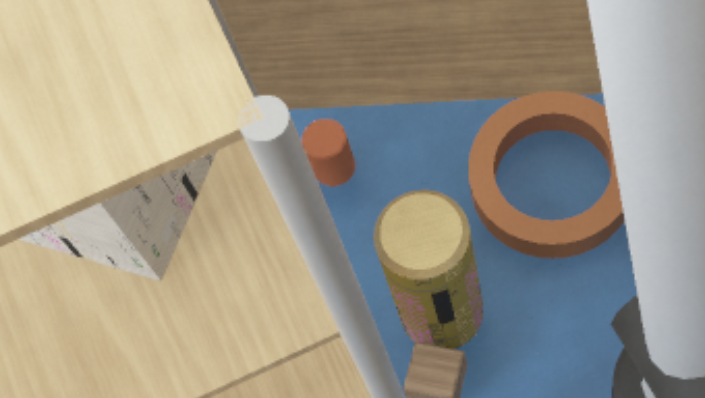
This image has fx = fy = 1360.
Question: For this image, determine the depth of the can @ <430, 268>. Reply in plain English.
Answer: The distance between the lens and the can @ <430, 268> is 73.0 centimetres.

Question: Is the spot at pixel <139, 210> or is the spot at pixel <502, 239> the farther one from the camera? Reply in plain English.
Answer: Between the spot at pixel <139, 210> and the spot at pixel <502, 239>, the object deeper in the scene is the spot at pixel <502, 239>.

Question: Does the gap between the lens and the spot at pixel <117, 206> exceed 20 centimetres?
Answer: Yes

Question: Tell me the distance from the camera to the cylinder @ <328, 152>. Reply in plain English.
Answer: The estimated depth of the cylinder @ <328, 152> from the camera is 87.1 centimetres.

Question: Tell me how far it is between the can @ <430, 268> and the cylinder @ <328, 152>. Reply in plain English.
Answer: The distance of the can @ <430, 268> from the cylinder @ <328, 152> is about 16.6 centimetres.

